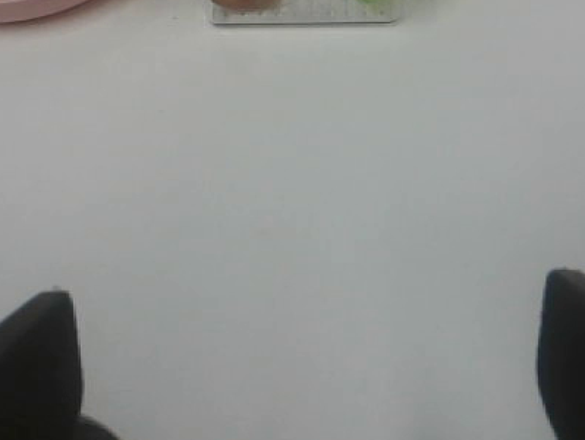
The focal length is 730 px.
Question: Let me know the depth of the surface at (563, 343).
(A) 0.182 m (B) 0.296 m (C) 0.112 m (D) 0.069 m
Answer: C

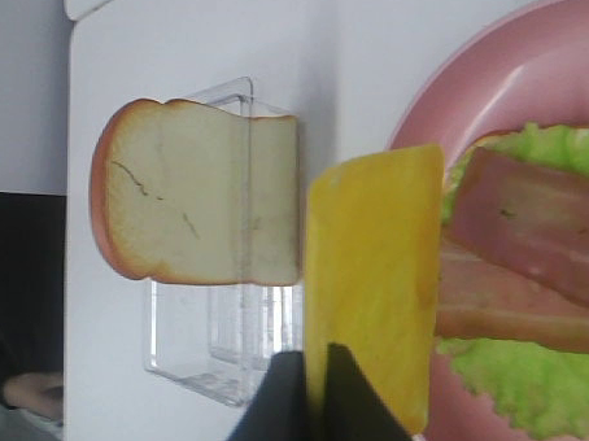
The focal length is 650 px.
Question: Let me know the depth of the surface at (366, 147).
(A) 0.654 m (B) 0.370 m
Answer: B

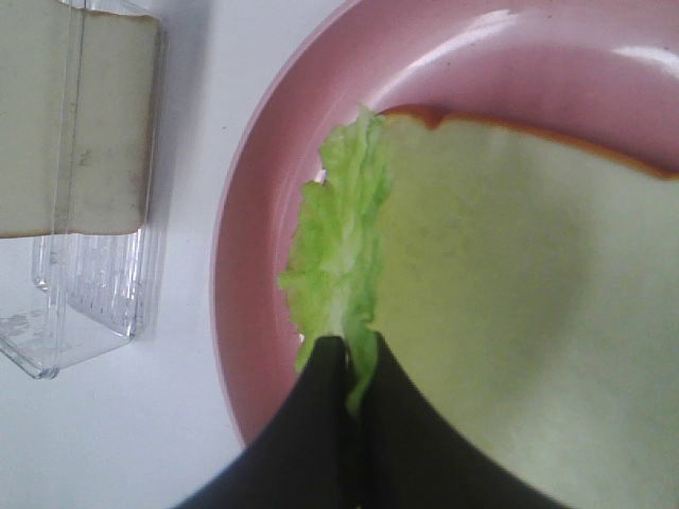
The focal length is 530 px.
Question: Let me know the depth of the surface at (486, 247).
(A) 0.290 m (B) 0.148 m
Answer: B

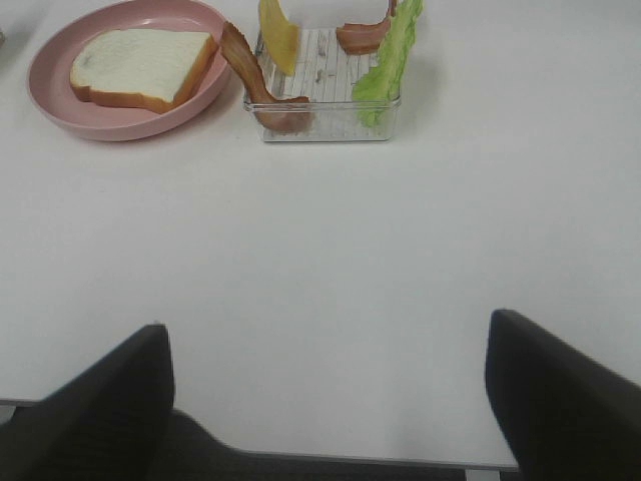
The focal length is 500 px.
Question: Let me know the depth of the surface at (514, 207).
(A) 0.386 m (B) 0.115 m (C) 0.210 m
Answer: A

